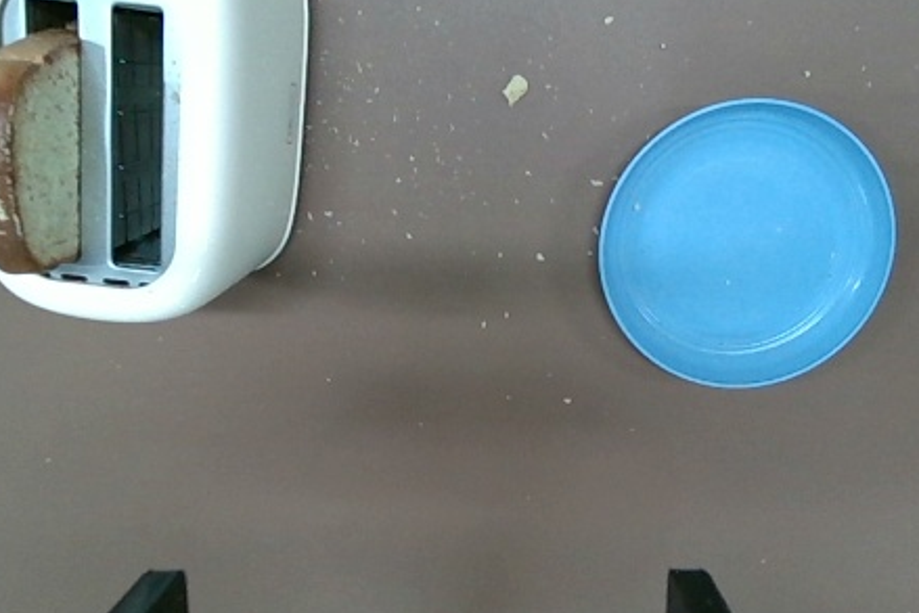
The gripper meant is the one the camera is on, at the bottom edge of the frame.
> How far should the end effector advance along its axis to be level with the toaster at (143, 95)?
27.0 centimetres
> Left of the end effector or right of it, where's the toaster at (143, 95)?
left
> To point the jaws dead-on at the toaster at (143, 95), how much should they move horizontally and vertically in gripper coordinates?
left by 16.7 centimetres / up by 13.6 centimetres
